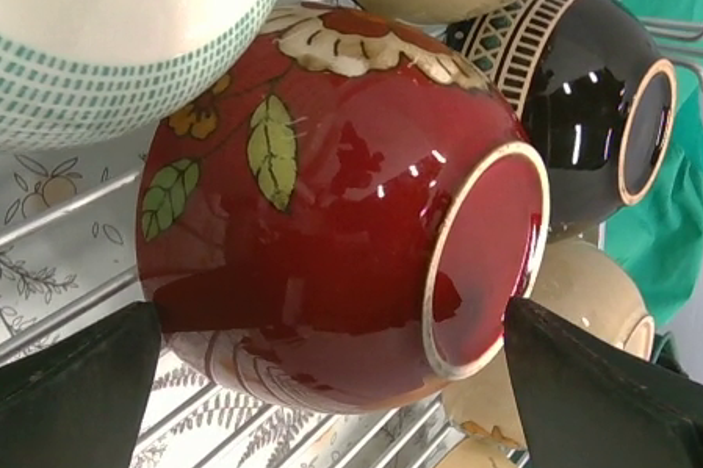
(1) Tell me the distance from the camera to the red bowl at (x=343, y=205). [m] Just the number.
Solution: 0.121
(2) How much jaw opening does the red bowl at (x=343, y=205) require in m? Just the number.
Solution: 0.100
